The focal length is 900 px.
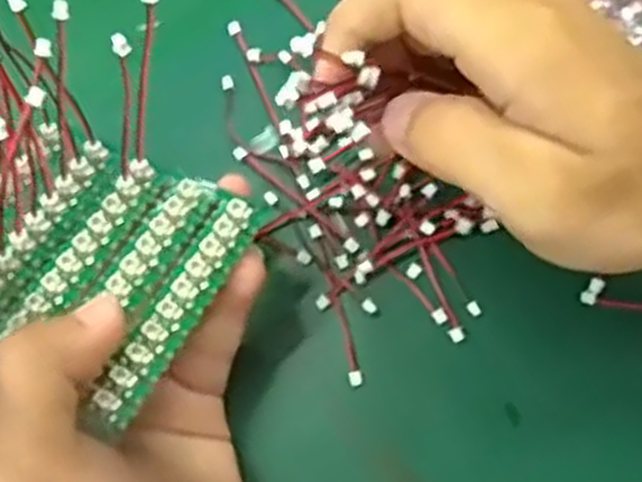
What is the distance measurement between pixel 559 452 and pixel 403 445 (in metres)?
0.05

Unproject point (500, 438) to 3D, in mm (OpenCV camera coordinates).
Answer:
(60, 67, 301)

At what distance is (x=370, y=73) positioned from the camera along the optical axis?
24.1 cm

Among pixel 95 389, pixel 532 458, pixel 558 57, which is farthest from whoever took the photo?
pixel 532 458

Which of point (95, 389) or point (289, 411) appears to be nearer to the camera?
point (95, 389)

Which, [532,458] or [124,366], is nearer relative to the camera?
[124,366]

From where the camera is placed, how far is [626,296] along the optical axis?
304mm

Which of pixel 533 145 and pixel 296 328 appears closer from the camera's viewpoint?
pixel 533 145

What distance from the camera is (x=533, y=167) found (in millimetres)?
226

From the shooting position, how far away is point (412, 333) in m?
0.31

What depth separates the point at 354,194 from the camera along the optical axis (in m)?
0.32

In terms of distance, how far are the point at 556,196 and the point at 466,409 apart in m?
0.10

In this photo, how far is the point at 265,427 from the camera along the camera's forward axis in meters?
0.30

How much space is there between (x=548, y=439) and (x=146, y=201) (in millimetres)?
153

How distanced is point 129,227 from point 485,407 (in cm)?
13.2

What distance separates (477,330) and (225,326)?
3.52 inches

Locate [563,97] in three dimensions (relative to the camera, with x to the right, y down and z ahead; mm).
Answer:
(60, -35, 219)

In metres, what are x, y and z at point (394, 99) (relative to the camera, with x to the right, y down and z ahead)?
(0.021, -0.040, 0.257)

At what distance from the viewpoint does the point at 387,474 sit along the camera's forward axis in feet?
0.99

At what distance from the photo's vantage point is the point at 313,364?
0.31 m

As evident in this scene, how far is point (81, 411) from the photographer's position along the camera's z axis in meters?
0.24

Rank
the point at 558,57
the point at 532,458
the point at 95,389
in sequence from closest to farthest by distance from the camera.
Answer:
1. the point at 558,57
2. the point at 95,389
3. the point at 532,458

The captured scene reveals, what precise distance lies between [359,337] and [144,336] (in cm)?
8.6
